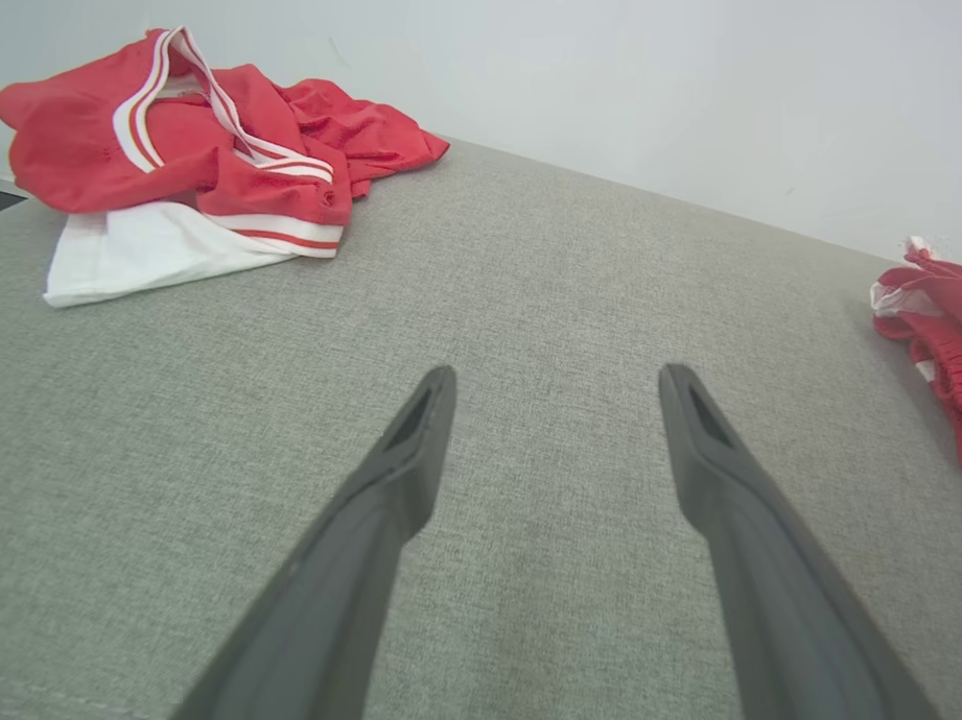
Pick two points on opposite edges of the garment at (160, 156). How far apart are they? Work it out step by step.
Physical size ~ 23.7 cm
Opposite edges: (17, 180), (406, 117)
Size in the image = sqrt((406 - 17)**2 + (180 - 117)**2) = 394 px
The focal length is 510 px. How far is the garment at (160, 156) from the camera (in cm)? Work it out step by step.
Distance = focal length * physical size / size in the image = 510 * 23.7 / 394 = 30.7 cm
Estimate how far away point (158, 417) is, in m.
0.190
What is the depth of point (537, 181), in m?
0.420
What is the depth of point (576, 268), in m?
0.310
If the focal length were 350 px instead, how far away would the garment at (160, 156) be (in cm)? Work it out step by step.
Distance = focal length * physical size / size in the image = 350 * 23.7 / 394 = 21.1 cm
